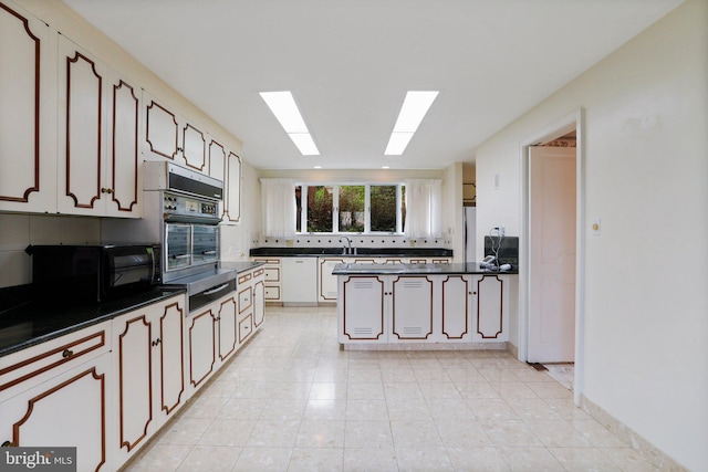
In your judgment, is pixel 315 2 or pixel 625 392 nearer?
pixel 315 2

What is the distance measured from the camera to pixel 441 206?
570 centimetres

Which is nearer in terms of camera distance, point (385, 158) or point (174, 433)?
point (174, 433)

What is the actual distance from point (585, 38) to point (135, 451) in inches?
138

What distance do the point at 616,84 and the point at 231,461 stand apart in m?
3.26

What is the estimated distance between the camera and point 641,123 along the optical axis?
1793 mm

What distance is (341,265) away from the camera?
12.3ft

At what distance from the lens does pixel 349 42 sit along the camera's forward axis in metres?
1.91

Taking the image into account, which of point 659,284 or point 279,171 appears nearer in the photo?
point 659,284

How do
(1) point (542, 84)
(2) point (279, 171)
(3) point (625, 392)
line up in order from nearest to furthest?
(3) point (625, 392), (1) point (542, 84), (2) point (279, 171)

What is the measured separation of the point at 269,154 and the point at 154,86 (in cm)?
233

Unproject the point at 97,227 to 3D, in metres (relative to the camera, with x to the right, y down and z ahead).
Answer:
(-1.88, -0.07, 2.26)

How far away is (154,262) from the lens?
2.12 meters

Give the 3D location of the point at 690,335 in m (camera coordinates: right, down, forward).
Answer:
(1.67, 0.49, 1.52)

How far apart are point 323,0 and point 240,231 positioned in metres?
3.62

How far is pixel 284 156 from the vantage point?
475cm

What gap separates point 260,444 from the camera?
6.11 ft

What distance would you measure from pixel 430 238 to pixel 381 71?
3896 mm

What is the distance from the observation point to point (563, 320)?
301 centimetres

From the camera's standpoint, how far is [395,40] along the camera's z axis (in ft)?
6.19

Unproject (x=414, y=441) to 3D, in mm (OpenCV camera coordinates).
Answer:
(371, 1265, 1891)

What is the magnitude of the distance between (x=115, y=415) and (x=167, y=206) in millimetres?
1336

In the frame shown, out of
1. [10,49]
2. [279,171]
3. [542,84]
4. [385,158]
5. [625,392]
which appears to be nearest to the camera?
[10,49]
